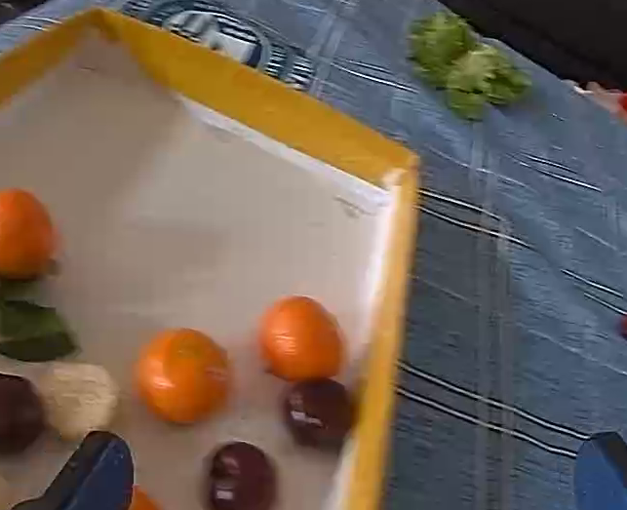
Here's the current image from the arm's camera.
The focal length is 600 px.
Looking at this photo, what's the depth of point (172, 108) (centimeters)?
around 35.6 cm

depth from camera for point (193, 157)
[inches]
around 13.1 in

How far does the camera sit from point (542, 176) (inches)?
around 20.1 in

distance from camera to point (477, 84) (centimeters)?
around 57.6 cm

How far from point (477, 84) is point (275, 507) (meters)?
around 0.494 m

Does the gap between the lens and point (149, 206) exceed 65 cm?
no

